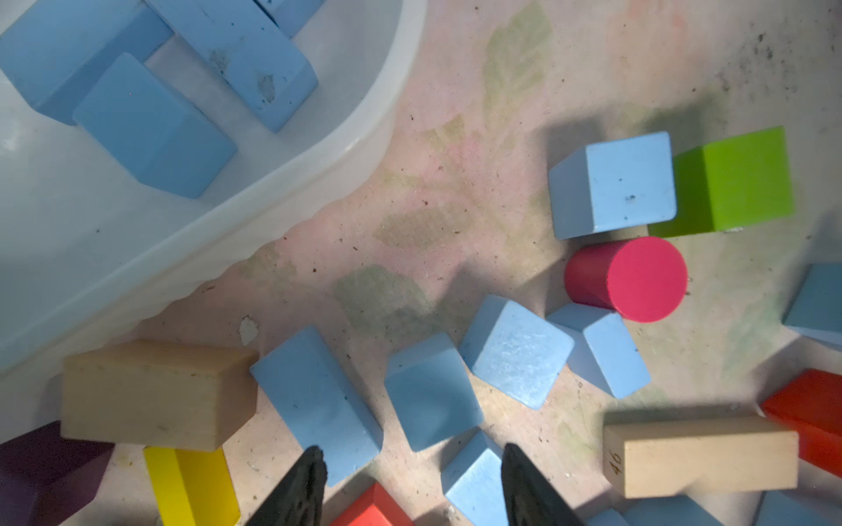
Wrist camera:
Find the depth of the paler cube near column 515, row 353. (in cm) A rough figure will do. Estimated at 11 centimetres.
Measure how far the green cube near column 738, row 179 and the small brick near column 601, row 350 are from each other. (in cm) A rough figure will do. It comes to 7 centimetres.
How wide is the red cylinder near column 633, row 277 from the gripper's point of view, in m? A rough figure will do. roughly 0.03 metres
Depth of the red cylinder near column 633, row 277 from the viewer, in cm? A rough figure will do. Roughly 11 centimetres.
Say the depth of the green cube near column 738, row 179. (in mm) I'd estimate 103 millimetres.
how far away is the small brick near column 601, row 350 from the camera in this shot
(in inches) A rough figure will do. Roughly 4 inches.
